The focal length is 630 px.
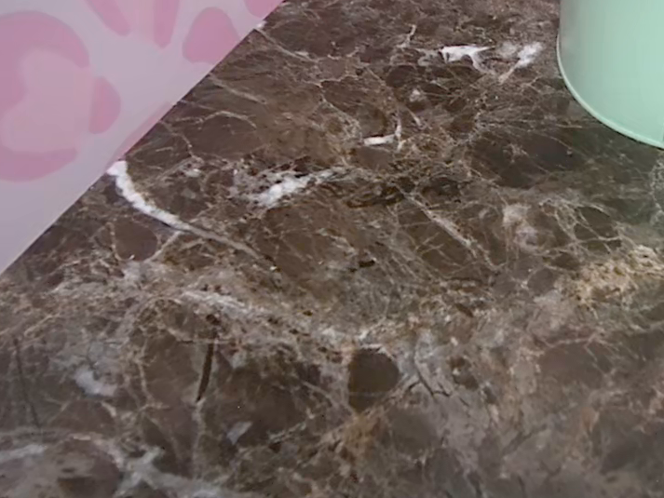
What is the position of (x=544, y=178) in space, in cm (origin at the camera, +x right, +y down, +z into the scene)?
(7.5, -2.3, 21.3)

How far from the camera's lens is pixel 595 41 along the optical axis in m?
0.198

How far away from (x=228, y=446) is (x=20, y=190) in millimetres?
165

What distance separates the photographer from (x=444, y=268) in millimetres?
204

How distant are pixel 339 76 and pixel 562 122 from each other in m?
0.096

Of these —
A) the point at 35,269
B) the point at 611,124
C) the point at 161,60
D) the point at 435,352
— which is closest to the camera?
the point at 435,352

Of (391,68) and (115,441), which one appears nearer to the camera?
(115,441)

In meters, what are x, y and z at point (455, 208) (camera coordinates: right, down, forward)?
(0.043, -0.013, 0.216)

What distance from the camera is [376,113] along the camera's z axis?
0.820 ft

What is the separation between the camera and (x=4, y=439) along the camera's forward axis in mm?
215

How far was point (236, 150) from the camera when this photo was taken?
25.7 cm

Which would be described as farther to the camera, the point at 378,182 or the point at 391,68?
the point at 391,68

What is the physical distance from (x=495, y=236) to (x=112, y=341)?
12.0 cm

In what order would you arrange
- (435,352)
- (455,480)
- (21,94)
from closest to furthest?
(455,480), (435,352), (21,94)

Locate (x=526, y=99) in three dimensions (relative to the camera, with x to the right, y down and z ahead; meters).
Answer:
(0.075, -0.055, 0.235)

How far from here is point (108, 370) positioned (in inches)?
8.61

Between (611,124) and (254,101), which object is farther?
(254,101)

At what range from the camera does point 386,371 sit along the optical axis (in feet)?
0.630

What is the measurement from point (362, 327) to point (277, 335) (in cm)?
2.6

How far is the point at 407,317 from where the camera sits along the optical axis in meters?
0.199

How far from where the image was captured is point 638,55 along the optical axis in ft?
0.606

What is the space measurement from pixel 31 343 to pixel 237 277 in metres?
0.060

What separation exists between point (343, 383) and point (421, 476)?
0.115 ft
